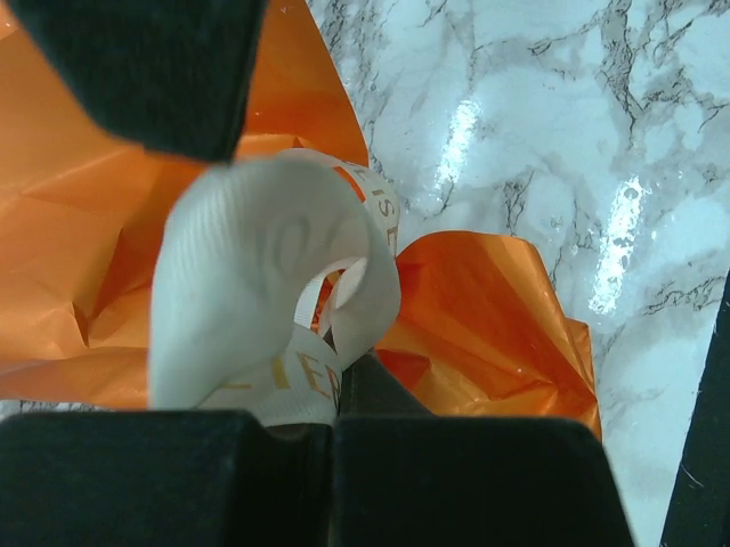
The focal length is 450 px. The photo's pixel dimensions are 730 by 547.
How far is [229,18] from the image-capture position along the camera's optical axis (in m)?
0.038

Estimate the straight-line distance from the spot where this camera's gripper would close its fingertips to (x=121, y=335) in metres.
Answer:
0.080

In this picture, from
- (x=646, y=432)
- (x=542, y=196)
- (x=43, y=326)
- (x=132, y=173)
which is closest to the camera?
(x=43, y=326)

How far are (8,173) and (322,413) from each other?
0.174 m

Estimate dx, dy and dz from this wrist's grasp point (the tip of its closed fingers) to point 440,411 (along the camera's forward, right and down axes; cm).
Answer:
(0.7, 3.2, 2.8)

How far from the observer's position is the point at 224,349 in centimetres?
6.8

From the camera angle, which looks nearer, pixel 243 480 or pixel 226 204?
pixel 243 480

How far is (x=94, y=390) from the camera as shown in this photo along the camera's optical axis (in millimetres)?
203

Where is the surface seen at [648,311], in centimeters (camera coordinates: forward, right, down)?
(22.6, 14.3, 1.7)

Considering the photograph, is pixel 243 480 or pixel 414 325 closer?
pixel 243 480

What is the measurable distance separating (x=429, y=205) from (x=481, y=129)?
0.055 m

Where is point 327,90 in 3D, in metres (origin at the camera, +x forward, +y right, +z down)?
(0.171, -0.015, -0.072)

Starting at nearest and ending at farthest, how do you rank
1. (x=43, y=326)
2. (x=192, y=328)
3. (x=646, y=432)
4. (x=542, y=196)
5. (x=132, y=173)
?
1. (x=192, y=328)
2. (x=43, y=326)
3. (x=132, y=173)
4. (x=646, y=432)
5. (x=542, y=196)

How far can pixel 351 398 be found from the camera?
87 mm

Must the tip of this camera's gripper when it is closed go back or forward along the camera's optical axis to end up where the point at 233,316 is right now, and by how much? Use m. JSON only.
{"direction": "back", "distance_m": 0.081}

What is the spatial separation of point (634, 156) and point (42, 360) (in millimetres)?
290

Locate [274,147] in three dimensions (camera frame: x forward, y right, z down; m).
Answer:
(0.199, -0.042, -0.059)

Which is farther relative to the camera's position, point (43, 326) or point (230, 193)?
point (43, 326)

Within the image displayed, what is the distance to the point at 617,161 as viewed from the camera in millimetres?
243

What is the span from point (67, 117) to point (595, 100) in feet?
0.870

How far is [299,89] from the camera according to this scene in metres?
0.174

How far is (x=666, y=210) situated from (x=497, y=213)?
87 mm

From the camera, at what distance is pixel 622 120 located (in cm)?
24.7

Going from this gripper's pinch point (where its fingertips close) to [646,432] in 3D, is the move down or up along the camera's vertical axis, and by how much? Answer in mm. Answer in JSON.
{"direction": "down", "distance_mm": 57}

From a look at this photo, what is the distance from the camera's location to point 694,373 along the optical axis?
217 mm

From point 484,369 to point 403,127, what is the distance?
0.540ft

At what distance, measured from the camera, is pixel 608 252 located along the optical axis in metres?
0.235
